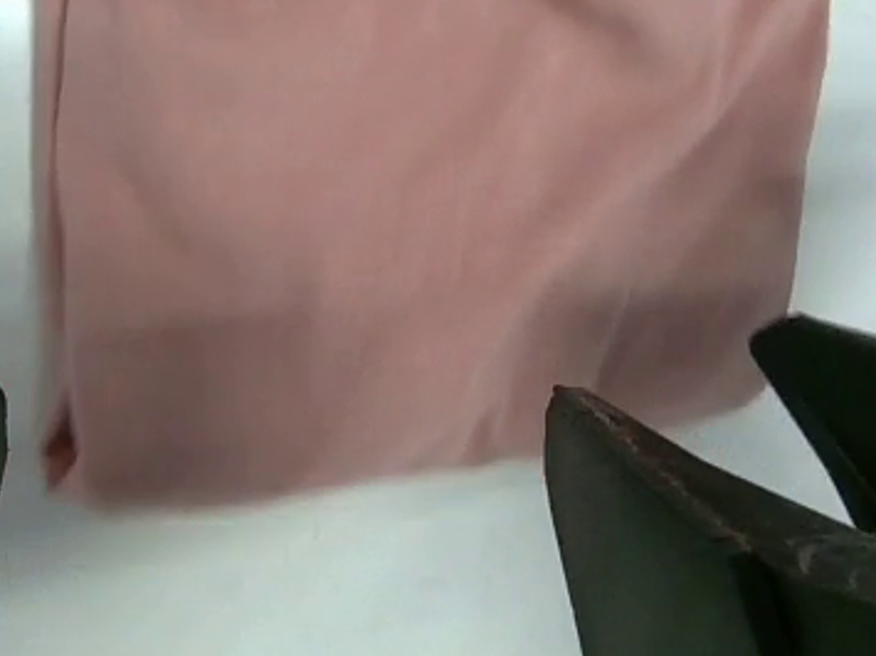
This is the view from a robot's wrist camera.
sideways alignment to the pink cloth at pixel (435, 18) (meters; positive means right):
0.039
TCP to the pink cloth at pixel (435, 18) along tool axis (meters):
0.137
